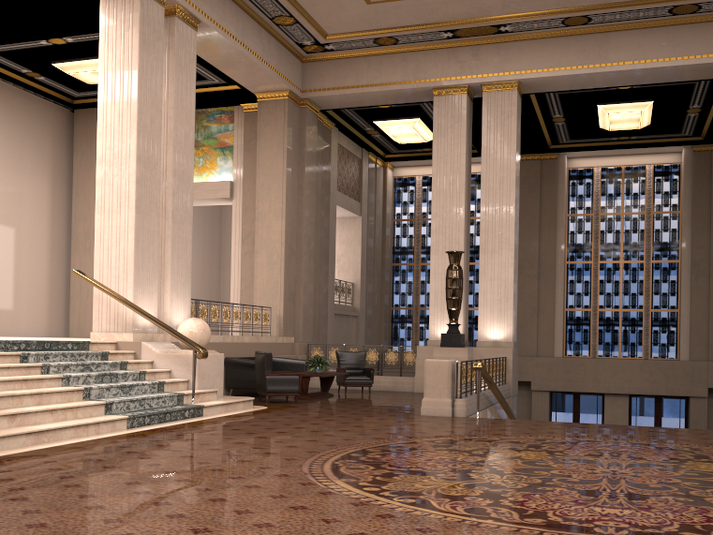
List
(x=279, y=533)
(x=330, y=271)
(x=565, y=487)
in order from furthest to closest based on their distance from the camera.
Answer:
(x=330, y=271)
(x=565, y=487)
(x=279, y=533)

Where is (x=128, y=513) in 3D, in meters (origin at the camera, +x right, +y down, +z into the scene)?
(-1.36, 1.47, 4.77)

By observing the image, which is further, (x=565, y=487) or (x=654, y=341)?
(x=654, y=341)

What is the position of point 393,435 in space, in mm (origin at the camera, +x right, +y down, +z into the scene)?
(412, 1887, 9197)

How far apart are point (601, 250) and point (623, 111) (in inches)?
209

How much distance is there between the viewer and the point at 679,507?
5.50m

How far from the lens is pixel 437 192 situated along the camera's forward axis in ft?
57.3

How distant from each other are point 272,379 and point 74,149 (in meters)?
9.50

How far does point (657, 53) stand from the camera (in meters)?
16.2

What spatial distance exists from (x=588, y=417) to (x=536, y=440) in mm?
14487

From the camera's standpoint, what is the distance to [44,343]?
10.5 metres

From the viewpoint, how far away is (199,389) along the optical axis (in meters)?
11.6

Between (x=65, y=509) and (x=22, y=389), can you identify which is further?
(x=22, y=389)

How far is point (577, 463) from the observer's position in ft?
24.4

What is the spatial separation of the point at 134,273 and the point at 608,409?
48.5 ft

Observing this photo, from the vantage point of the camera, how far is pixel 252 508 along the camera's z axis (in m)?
5.03

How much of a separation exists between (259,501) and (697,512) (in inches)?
112

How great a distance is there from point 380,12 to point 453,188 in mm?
3766

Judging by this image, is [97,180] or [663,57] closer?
[97,180]

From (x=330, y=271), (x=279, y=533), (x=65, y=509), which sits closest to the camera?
(x=279, y=533)

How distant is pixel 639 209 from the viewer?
76.4ft

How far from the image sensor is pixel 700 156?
22.4 m

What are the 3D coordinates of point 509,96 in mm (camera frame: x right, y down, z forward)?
(3085, -3453, 17200)
